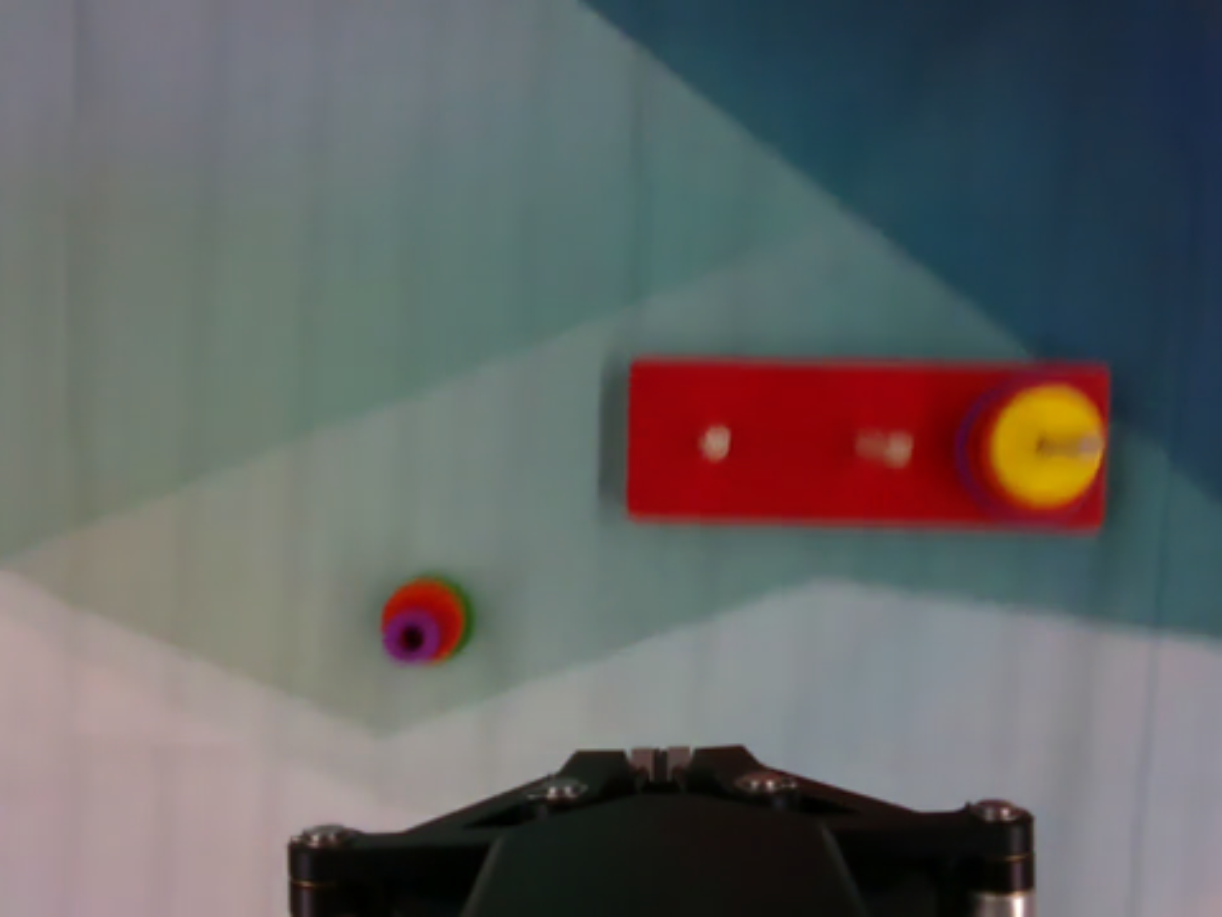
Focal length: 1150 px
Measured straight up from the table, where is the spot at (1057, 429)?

roughly 37 mm

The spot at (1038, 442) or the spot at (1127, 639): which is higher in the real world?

the spot at (1038, 442)

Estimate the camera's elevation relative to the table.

roughly 441 mm

